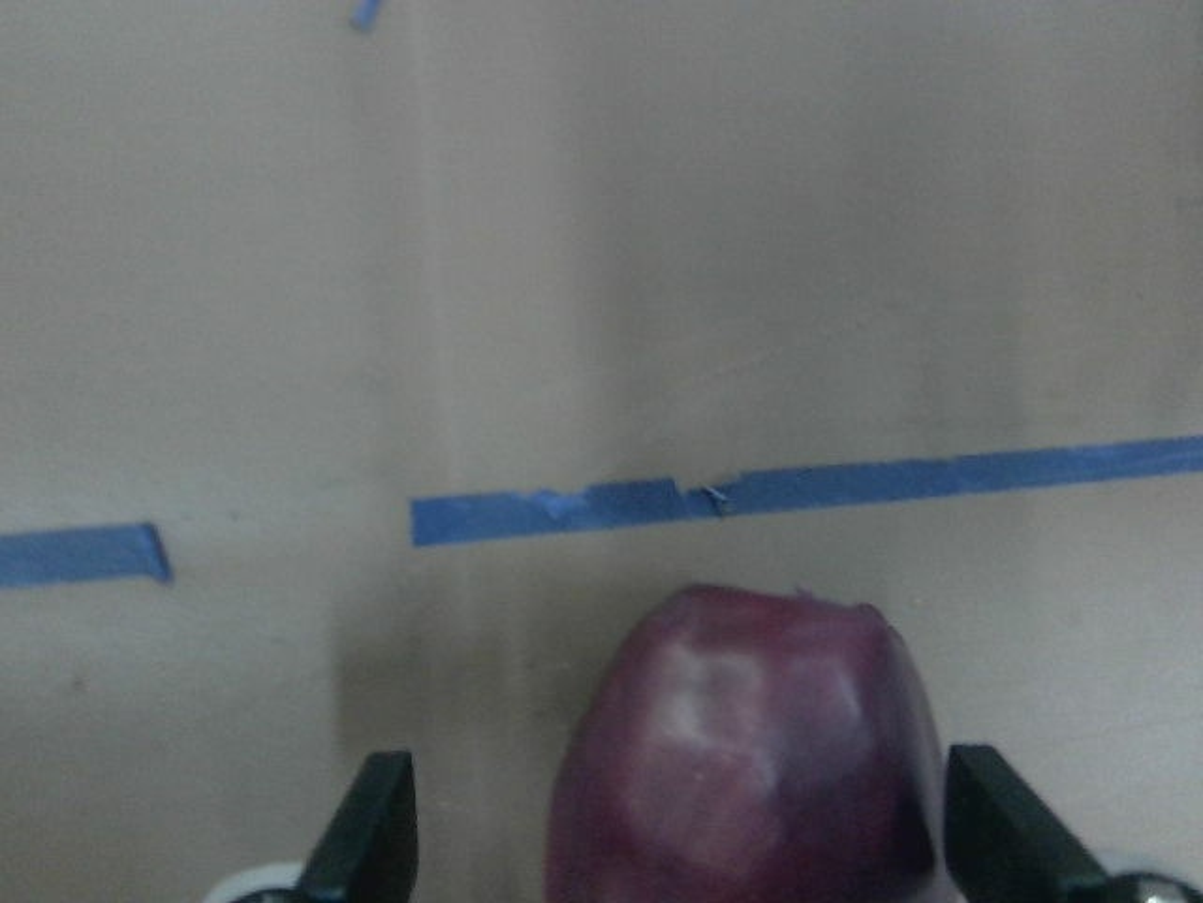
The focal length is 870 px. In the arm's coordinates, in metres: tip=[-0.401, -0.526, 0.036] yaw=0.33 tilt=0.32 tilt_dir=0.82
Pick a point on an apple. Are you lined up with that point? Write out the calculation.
Apple: at (752, 753)
Going straight down, the gripper lands at: (674, 767)
Error right in the image ≈ 0.012 m
Error up in the image ≈ 0.003 m
Image right, in the arm's axes = (cos(yaw), sin(yaw)) = (cos(0.33), sin(0.33)) = (0.946, 0.324)
Image up, in the arm's axes = (-sin(yaw), cos(yaw)) = (-0.324, 0.946)
Move = error right * image right + error up * image up = 0.012 * (0.946, 0.324) + 0.003 * (-0.324, 0.946) = (0.010, 0.007) m
Target = tip + move = (-0.401, -0.526) + (0.010, 0.007) = (-0.391, -0.519) m
Distance to move = sqrt(0.010^2 + 0.007^2) = 0.012 m
Lined up (within 0.02 m)? 0.012 < 0.02, so yes
